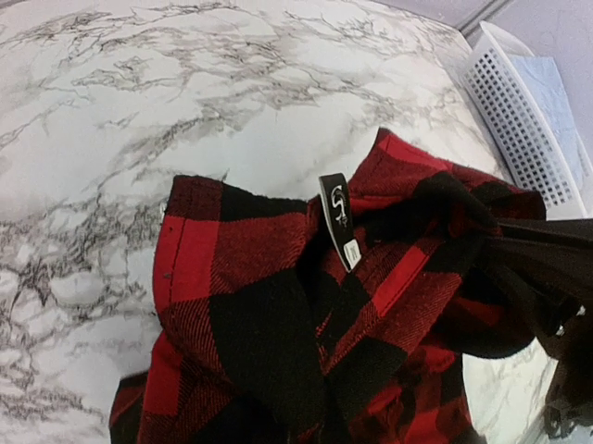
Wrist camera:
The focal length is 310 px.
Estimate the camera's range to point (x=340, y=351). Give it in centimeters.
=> 10.2
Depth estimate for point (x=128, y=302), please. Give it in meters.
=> 0.178
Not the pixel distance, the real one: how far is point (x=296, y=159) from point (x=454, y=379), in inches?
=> 9.6
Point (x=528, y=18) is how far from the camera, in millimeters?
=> 444
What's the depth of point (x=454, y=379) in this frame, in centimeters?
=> 23.9
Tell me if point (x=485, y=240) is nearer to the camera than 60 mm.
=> no
